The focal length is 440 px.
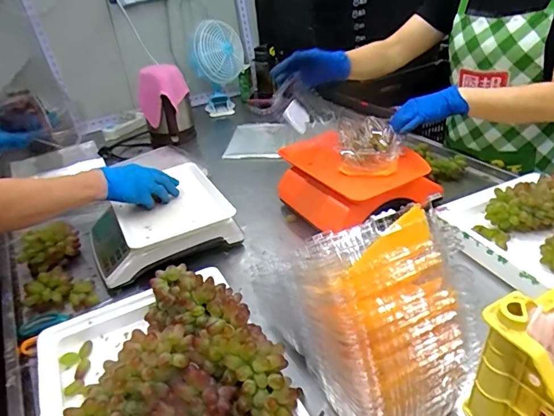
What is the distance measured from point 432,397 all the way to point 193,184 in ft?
2.041

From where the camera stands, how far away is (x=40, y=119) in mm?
959

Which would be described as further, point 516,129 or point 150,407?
point 516,129

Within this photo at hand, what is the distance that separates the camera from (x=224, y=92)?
150.3cm

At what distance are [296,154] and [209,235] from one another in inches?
10.58

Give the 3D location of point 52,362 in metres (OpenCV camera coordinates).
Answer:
(-0.341, 0.234, 0.661)

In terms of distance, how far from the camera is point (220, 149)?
1315 millimetres

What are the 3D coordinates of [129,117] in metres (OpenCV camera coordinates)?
(-0.482, -0.294, 1.422)

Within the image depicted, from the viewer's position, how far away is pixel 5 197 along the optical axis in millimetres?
650

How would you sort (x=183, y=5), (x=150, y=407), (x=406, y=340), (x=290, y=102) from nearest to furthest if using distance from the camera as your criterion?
(x=406, y=340), (x=150, y=407), (x=290, y=102), (x=183, y=5)

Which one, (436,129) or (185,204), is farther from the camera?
(436,129)

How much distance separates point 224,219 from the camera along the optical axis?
0.842 m

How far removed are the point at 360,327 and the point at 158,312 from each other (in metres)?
0.356

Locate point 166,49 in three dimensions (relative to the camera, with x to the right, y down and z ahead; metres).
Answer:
(-0.348, -0.500, 1.376)

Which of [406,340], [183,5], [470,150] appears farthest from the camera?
[183,5]

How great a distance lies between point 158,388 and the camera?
0.547 m

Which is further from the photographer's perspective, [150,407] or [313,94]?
[313,94]

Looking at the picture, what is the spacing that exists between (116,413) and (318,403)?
0.857ft

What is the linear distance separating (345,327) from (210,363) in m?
0.205

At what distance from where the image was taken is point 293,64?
2.996 feet

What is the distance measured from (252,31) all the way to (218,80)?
29.0cm

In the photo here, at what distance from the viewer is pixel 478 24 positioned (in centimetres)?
96.2

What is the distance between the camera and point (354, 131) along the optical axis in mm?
878
